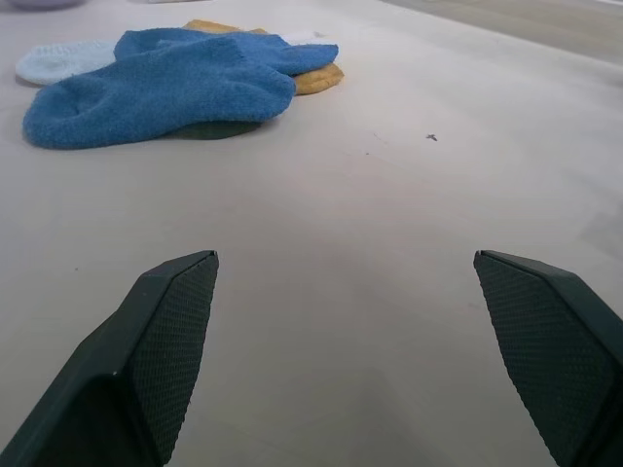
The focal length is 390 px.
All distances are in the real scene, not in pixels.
What's the length of the vector from the spot at pixel (358, 439) to the spot at pixel (424, 135)?
approximately 185 mm
How far are the spot at pixel (139, 288) and the spot at pixel (152, 384) from each other?
approximately 18 mm
what is distance of the spot at pixel (139, 288) to the camera
approximately 72 mm
Please give distance of the spot at pixel (532, 300) from the spot at pixel (54, 73).
approximately 318 mm
Can you tell how far the spot at pixel (152, 384) is from the camera?
approximately 63 mm
How far from the camera would you say the spot at pixel (54, 73) is?
approximately 265 mm
Is the spot at pixel (585, 191) farther from the camera than the spot at pixel (424, 135)?
no
Looking at this photo, is the spot at pixel (358, 439) farther from the camera than the spot at pixel (532, 300)?
yes
